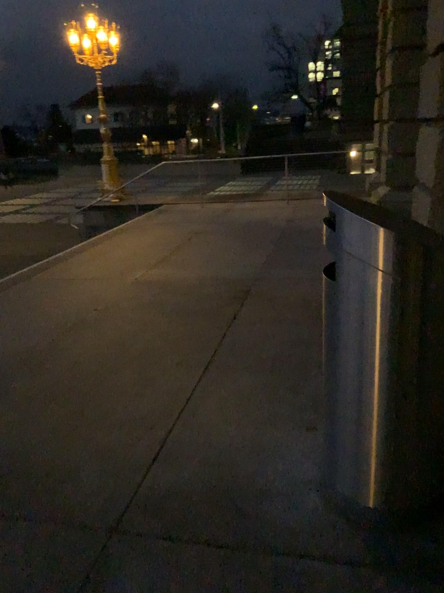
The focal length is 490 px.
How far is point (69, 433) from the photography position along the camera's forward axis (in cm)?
270

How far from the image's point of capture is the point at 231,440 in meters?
2.54

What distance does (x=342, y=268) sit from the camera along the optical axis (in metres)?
1.74

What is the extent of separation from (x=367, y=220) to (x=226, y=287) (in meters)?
3.38

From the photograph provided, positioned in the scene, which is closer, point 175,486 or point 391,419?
point 391,419

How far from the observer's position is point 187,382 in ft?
10.4

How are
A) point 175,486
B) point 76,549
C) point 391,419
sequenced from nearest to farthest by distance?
point 391,419
point 76,549
point 175,486

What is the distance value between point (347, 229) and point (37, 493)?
1803 mm

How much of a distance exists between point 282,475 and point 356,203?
128 cm

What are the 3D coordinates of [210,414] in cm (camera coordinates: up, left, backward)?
(-70, 6, -278)

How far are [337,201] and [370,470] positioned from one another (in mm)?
1017

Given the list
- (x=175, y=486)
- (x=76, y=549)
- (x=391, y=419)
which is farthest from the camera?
(x=175, y=486)

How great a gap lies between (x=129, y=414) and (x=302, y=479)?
3.59ft

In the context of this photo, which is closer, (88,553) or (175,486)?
(88,553)

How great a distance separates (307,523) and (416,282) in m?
1.06

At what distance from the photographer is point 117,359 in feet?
11.7

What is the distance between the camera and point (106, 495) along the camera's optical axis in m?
2.20

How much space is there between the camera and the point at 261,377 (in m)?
3.16

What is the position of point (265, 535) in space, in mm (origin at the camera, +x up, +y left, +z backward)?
(-958, -176, -1930)

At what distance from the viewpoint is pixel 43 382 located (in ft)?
10.8

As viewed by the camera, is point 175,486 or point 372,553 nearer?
point 372,553

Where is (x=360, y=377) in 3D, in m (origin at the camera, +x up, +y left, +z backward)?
(-0.32, -0.51, -1.78)

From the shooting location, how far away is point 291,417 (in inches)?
106
